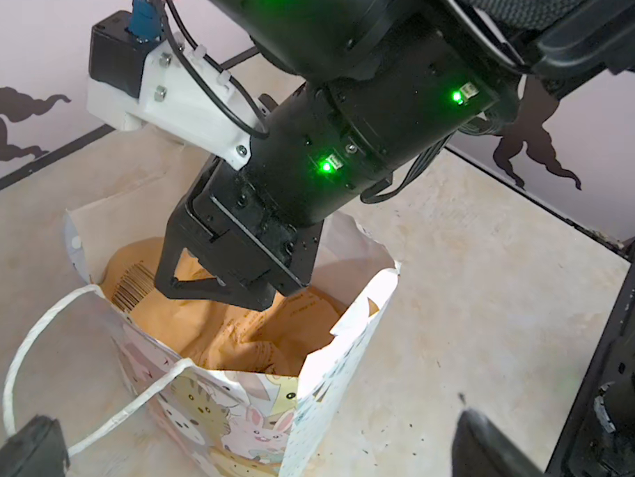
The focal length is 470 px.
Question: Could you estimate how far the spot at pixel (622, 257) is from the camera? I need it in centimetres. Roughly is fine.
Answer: About 76 cm from the camera.

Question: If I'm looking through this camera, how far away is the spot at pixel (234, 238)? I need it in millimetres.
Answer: It's 219 mm away.

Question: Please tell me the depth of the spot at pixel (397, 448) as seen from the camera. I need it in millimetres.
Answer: Maybe 532 mm.

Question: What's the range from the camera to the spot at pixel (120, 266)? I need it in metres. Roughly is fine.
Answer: It's roughly 0.38 m from the lens.

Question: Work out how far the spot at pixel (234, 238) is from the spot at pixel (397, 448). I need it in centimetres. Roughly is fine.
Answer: I'd say 39 cm.

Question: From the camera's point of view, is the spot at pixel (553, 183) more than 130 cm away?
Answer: no

